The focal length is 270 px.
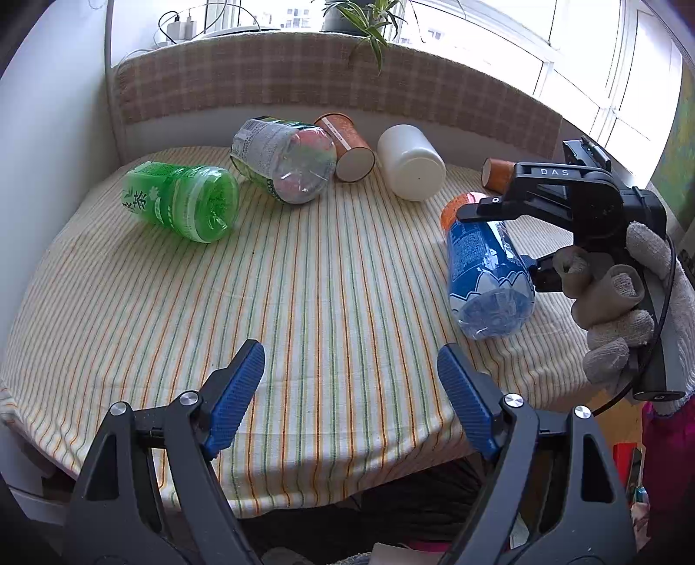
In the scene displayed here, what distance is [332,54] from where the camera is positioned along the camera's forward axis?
30.3 centimetres

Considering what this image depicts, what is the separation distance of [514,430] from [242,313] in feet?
0.548

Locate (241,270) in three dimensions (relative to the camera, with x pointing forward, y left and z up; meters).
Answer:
(0.196, 0.083, 0.004)

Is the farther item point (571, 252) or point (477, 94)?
point (477, 94)

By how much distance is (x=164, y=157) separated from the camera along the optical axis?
1.048ft

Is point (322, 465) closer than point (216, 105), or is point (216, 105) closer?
point (322, 465)

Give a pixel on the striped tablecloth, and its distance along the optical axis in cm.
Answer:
(326, 278), 20.4 cm

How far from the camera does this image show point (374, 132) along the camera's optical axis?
0.413 metres

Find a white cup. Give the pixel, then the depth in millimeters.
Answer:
[411,160], 261 millimeters

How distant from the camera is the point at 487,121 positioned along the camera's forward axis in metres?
0.401

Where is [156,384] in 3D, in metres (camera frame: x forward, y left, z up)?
(0.124, 0.119, -0.067)

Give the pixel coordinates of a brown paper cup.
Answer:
(345, 139)

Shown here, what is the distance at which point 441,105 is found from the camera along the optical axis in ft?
1.244

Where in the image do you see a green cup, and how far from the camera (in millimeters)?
(182, 200), 168 millimeters

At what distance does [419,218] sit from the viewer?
283 millimetres

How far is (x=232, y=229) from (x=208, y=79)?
29.7cm

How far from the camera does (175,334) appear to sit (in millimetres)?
150

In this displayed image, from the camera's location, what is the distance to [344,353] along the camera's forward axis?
164mm

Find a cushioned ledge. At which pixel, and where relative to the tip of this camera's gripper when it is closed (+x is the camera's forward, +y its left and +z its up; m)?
(303, 82), offset (0.202, 0.070, 0.335)

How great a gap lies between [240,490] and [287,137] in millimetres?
253

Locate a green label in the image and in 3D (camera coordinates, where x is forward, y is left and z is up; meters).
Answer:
(249, 174), at (0.244, 0.100, 0.103)

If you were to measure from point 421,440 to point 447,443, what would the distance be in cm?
2.2

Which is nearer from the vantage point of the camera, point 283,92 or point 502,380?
point 502,380
